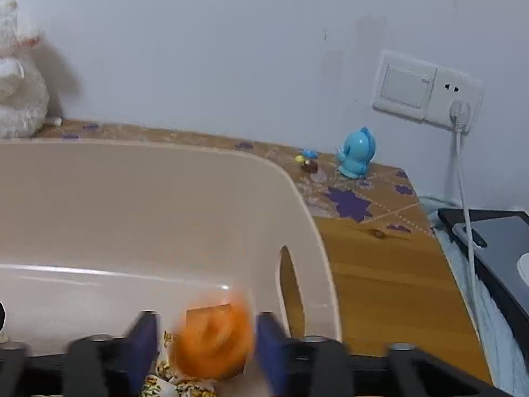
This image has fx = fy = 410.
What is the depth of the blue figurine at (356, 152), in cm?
55.9
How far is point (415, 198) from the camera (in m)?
0.52
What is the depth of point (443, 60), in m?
0.49
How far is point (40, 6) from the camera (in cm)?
54.5
